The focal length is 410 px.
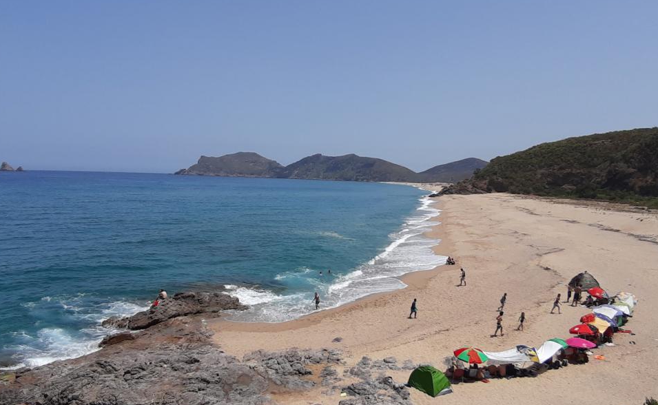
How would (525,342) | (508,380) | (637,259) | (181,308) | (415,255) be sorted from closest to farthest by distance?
(508,380), (525,342), (181,308), (637,259), (415,255)

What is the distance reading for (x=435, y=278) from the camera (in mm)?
30854

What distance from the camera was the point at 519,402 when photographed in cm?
1366

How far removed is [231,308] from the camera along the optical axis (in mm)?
25114

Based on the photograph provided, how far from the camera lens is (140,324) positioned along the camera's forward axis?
2227 centimetres

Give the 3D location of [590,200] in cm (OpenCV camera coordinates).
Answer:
(4769, -13, 7579)

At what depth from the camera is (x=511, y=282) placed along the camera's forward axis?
1126 inches

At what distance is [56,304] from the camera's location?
25179 millimetres

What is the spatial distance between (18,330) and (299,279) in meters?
17.8

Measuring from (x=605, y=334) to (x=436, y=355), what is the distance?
25.4 ft

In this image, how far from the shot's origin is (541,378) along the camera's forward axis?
50.6ft

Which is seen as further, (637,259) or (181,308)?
(637,259)

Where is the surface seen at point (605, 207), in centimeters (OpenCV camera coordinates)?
(4200, 94, 6320)

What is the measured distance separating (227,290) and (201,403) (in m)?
15.5

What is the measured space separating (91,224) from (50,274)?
25.2 m

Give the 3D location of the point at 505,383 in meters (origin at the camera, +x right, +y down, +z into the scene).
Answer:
(6.55, 6.77, 15.09)

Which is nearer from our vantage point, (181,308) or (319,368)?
(319,368)

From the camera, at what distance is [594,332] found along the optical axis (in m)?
17.6

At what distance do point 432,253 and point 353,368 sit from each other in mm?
25630

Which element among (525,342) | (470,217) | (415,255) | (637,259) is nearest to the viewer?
(525,342)

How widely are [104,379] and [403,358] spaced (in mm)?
11817

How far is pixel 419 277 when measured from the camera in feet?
104

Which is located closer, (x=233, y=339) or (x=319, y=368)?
(x=319, y=368)
